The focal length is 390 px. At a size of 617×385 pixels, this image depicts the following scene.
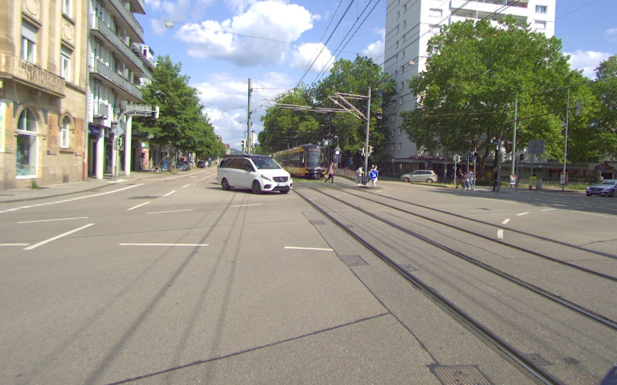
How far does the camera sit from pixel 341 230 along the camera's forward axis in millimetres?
8958

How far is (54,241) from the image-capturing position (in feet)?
23.8

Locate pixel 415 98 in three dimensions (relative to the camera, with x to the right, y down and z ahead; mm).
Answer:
(18360, -15525, 66486)

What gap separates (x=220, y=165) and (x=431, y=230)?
1563 centimetres

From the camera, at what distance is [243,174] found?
20.3 m

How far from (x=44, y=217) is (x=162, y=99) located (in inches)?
1552

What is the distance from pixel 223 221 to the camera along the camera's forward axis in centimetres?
1006

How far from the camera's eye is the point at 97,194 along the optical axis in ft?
63.9

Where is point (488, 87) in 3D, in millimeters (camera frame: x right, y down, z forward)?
(20941, -11782, 44904)

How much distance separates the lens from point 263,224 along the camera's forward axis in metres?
9.64

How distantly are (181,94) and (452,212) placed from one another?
132 ft

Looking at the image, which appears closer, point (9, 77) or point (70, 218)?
point (70, 218)

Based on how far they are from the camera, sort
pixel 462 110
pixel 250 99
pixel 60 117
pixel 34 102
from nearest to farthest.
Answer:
pixel 34 102 → pixel 60 117 → pixel 250 99 → pixel 462 110

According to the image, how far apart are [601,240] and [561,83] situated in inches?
1815

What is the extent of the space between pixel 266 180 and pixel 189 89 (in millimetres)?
33075

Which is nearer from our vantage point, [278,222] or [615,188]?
[278,222]

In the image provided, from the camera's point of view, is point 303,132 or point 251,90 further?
point 303,132

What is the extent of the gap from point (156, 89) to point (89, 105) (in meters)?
20.5

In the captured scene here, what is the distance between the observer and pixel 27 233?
8107mm

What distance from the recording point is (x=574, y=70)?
141ft

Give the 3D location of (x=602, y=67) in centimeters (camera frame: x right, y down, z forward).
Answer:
(4422, -1812, 5774)

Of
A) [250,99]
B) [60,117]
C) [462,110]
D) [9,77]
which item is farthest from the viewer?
[462,110]

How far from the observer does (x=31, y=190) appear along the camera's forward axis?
18.1 m
